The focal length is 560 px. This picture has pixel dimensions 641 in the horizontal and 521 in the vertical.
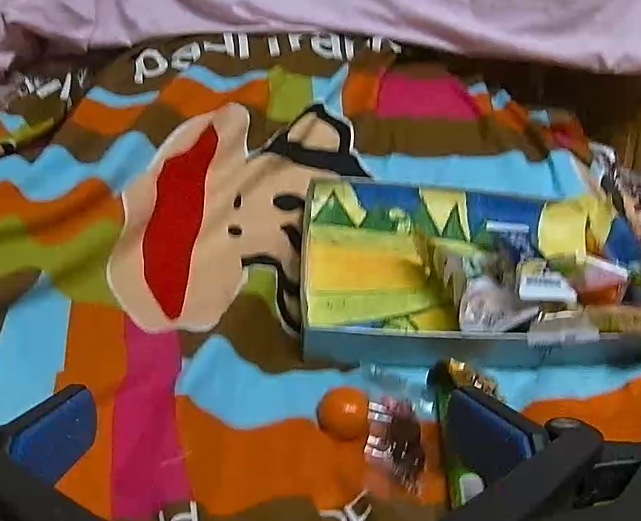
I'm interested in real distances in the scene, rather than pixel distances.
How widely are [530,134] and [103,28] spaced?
2.244 ft

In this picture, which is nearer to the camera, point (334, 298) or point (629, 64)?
point (334, 298)

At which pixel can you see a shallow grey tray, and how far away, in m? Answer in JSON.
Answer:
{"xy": [343, 345], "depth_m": 0.383}

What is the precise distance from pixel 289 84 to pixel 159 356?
44.2 cm

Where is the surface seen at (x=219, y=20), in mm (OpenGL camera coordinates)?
(-145, 357, -751)

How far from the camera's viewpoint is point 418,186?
59.0cm

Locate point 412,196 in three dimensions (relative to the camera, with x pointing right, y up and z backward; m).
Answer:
(0.100, 0.070, -0.592)

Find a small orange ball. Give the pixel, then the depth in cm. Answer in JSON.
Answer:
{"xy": [341, 412], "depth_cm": 31.7}

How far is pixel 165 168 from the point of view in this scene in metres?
0.49

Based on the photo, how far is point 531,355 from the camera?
0.39m

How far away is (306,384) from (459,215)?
0.31 meters

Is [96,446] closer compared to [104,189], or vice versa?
[96,446]

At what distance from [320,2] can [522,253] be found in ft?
1.68

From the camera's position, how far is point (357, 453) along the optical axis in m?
0.30

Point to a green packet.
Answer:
(462,473)

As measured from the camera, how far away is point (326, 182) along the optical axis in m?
0.58

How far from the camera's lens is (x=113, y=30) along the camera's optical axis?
79.2 cm

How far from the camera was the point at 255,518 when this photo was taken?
22.7cm

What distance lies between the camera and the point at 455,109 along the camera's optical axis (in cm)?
69.7

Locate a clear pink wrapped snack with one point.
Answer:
(393, 440)

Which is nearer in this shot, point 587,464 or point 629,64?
point 587,464
